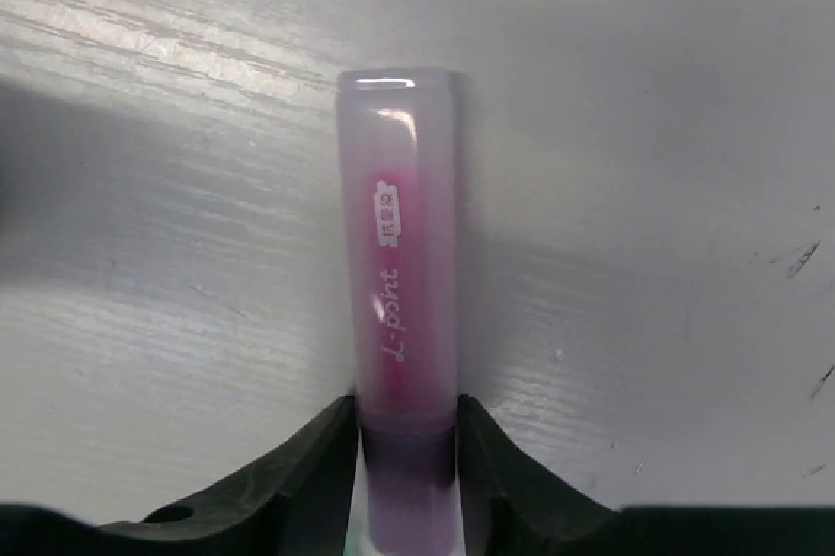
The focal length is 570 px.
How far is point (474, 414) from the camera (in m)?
0.129
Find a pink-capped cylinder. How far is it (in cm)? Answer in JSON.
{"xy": [393, 114], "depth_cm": 11.1}
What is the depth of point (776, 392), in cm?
15.0
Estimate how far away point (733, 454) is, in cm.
15.8
